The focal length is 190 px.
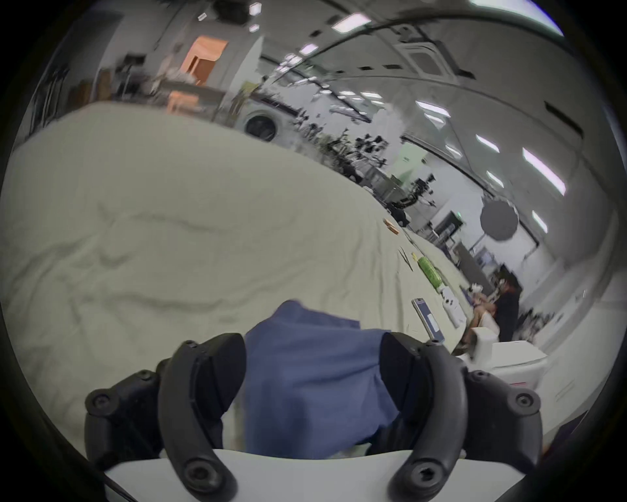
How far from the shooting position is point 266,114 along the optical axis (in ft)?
5.080

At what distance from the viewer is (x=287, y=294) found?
0.879 ft

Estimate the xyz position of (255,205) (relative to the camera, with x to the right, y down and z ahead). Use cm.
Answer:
(-12.9, -10.1, 38.4)

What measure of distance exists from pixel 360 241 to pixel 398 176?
544.0 centimetres

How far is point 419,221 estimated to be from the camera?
15.407 ft

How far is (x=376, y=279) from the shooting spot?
448 millimetres

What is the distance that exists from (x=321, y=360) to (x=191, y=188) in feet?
1.241

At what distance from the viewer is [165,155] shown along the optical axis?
12.71 inches

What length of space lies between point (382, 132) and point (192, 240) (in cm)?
778.8

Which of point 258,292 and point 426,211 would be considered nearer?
point 258,292

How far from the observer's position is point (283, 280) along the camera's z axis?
282mm

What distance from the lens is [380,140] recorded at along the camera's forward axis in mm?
4316

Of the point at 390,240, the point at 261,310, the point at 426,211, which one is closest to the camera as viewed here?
the point at 261,310

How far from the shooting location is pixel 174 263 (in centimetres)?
19.1

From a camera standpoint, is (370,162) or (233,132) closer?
(233,132)

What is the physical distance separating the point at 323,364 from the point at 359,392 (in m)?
0.074

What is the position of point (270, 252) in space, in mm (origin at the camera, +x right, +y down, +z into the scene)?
(-75, 1, 311)

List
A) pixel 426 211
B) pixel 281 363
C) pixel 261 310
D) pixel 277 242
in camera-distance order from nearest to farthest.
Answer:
pixel 281 363 → pixel 261 310 → pixel 277 242 → pixel 426 211

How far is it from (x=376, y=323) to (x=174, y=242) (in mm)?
371

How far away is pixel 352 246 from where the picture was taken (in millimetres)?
501

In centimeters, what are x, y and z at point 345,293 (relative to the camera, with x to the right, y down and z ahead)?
(6.0, 8.1, 34.5)

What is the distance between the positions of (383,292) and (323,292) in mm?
190

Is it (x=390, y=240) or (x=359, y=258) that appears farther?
(x=390, y=240)
